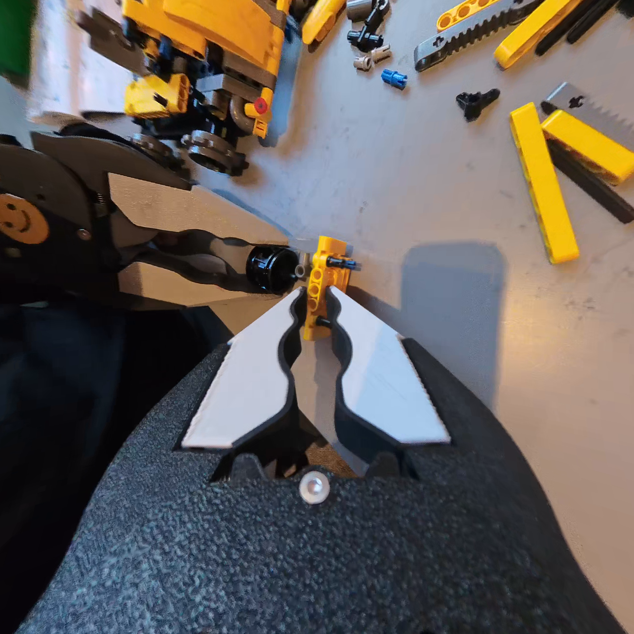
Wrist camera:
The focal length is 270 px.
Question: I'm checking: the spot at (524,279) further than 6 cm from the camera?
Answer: yes

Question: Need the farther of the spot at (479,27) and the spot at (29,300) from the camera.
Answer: the spot at (29,300)

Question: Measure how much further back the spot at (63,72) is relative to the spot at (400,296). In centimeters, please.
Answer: 16.5 cm

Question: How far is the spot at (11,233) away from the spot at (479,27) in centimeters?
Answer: 25.9 cm

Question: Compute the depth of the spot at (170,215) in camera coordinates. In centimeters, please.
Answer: 15.0 cm

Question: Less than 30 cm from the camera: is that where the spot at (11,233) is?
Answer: yes

